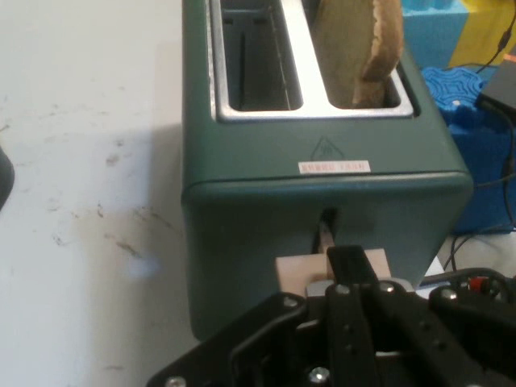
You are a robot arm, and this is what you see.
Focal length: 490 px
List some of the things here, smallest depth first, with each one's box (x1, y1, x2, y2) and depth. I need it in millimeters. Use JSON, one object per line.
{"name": "green toaster", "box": [181, 0, 472, 339], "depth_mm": 205}
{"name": "bread slice", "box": [312, 0, 404, 109], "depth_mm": 247}
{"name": "blue plastic container", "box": [422, 68, 516, 234], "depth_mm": 822}
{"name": "blue plastic container", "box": [402, 0, 469, 69], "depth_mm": 1082}

